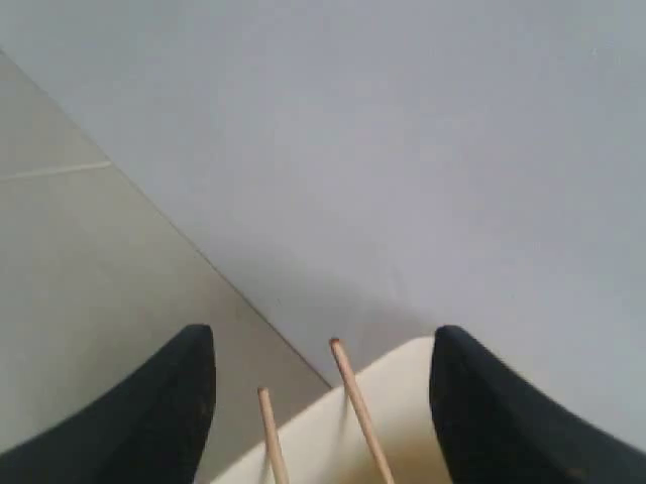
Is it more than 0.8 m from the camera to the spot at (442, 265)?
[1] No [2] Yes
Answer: 1
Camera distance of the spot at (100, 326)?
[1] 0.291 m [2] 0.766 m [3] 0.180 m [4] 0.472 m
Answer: 4
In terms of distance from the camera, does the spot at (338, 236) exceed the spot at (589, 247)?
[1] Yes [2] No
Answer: 1
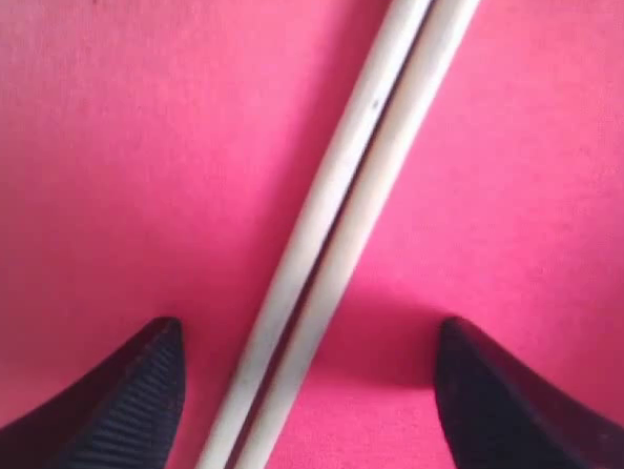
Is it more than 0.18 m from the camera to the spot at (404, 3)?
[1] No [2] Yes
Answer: 1
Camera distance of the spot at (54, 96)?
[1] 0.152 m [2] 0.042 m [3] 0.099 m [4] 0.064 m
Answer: 3
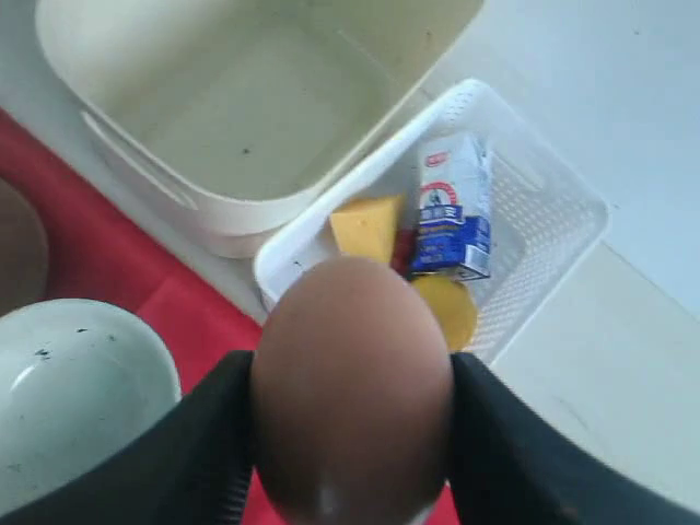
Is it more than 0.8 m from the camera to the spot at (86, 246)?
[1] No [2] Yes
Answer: 1
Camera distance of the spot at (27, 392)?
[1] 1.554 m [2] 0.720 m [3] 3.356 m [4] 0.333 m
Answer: 4
